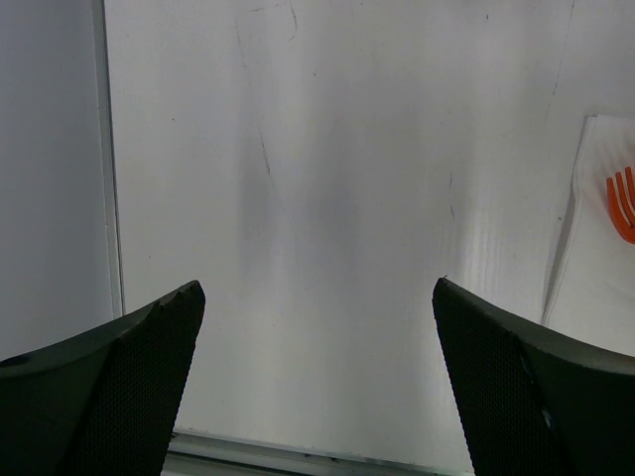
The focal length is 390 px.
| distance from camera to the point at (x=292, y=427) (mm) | 286 |
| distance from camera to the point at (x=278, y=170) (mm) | 263 |
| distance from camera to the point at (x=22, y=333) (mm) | 276 |
